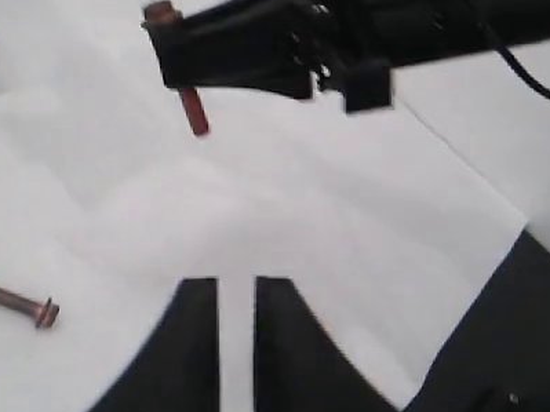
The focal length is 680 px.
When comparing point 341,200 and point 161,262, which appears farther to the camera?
point 341,200

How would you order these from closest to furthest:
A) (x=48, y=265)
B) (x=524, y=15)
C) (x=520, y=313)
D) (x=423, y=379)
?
(x=524, y=15)
(x=48, y=265)
(x=423, y=379)
(x=520, y=313)

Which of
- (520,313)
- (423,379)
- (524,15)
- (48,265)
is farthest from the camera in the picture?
(520,313)

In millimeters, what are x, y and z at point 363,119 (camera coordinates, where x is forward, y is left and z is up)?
(756, -97, 96)

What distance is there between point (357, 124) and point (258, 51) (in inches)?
17.59

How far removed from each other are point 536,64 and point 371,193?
22.7 centimetres

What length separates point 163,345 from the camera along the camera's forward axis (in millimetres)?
96

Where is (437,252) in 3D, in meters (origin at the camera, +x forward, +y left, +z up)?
(0.665, -0.153, -0.043)

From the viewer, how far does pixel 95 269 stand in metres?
0.449

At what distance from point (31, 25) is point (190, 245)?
0.240 m

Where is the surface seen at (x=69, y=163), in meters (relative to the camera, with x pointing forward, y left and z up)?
(0.497, 0.153, 0.031)

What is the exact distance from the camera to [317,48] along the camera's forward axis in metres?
0.308

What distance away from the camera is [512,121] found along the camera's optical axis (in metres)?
0.769

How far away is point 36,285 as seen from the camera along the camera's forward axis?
415mm

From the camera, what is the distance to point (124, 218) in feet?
1.616

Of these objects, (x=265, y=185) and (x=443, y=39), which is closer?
(x=443, y=39)

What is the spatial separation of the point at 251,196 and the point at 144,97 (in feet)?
0.424

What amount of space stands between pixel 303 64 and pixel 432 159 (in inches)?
19.43

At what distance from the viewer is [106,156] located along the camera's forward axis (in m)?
0.520

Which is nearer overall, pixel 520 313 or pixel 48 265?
pixel 48 265

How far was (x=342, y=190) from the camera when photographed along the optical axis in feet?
2.132

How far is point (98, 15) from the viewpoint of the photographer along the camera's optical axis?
2.041ft

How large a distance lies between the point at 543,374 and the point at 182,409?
24.49 inches
